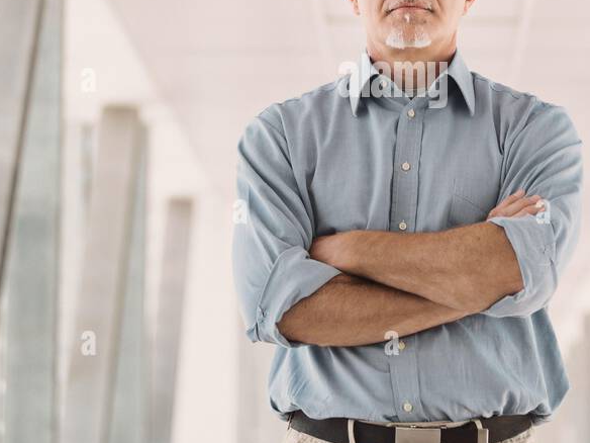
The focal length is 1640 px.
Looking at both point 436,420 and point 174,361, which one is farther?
point 174,361

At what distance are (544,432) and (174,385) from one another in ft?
31.3

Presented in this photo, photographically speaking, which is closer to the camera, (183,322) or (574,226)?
(574,226)

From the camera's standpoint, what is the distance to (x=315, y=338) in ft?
8.49

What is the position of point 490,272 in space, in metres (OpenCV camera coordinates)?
(0.30, 0.08, 2.54)

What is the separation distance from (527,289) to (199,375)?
1573cm

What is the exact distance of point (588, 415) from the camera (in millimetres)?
22111

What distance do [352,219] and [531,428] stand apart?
0.45 meters

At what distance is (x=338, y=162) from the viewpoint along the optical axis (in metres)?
2.74

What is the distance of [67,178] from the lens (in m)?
14.0

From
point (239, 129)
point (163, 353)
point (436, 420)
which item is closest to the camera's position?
point (436, 420)

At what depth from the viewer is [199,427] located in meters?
18.3

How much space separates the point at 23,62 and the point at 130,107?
473 centimetres

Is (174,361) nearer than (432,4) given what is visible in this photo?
No

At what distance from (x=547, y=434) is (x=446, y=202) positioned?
75.0 feet

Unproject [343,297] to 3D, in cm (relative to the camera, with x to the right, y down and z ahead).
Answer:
(8, 12, 258)

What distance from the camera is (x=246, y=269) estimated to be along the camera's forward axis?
270cm

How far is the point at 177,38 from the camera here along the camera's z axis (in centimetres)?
1076

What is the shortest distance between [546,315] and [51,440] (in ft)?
29.2

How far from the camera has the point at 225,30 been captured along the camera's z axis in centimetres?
1052

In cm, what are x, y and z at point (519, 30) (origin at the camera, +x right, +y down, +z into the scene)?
(142, -120, 1025)

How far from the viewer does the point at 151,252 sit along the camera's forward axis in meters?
18.1

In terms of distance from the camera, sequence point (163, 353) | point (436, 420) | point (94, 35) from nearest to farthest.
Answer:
point (436, 420) < point (94, 35) < point (163, 353)
